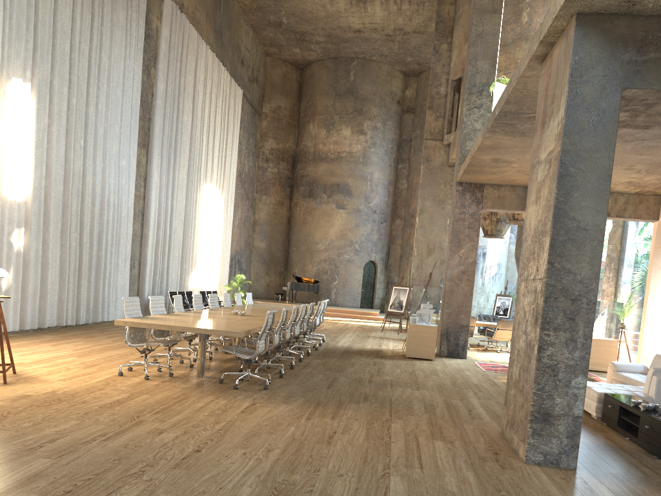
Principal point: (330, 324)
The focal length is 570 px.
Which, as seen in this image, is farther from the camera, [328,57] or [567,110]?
[328,57]

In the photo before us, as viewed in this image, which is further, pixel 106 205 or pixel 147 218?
pixel 147 218

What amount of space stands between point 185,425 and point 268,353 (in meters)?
3.10

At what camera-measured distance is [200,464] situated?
168 inches

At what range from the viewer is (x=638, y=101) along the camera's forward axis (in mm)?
4991

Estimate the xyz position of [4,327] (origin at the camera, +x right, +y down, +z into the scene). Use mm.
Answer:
(-3847, 28, 6688)

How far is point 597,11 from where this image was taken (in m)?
4.67

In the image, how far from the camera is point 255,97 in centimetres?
2508

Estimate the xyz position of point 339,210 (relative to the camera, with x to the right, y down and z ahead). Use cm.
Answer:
(40, -523, 2604)

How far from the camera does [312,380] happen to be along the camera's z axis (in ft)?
27.0

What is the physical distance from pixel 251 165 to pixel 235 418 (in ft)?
70.3

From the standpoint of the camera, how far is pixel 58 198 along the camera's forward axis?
11.1 meters

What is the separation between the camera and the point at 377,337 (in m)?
16.1

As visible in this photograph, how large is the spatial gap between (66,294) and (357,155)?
1730 cm

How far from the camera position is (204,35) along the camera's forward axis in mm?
18407

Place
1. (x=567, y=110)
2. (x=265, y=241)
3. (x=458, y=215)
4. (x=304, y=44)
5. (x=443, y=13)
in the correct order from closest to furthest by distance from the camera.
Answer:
(x=567, y=110) → (x=458, y=215) → (x=443, y=13) → (x=304, y=44) → (x=265, y=241)

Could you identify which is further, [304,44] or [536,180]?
[304,44]

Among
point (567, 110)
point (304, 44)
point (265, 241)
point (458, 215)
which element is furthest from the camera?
point (265, 241)

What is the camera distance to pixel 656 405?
20.2 feet

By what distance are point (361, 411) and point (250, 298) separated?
7.90m

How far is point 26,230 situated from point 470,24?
33.4 ft

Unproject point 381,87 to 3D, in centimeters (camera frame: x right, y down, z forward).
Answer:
(231, -1083, 2590)

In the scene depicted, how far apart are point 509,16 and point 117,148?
34.9 ft
